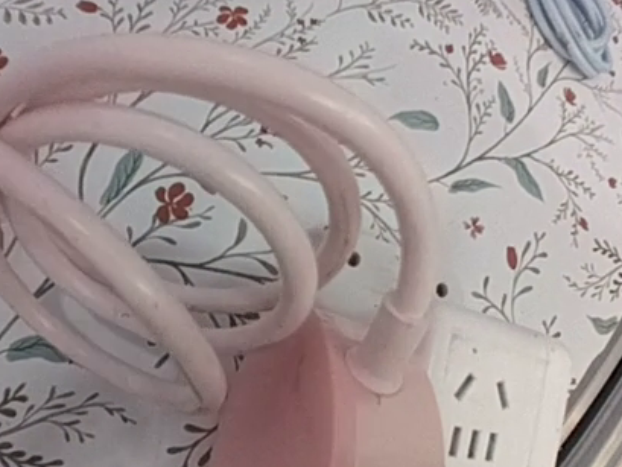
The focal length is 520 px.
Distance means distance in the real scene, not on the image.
The distance separating point (137, 190) and point (64, 31) is roughly 7.7 centimeters.
The distance separating point (216, 35) and point (143, 76) is roughly 14.7 centimeters.
The distance separating point (356, 359) and point (49, 423) is roughly 11.9 centimeters.
The range from the camera to point (17, 251) is 16.4 centimeters.
The front-to-back separation from point (143, 76) back to point (216, 35) is 13.3 centimeters.
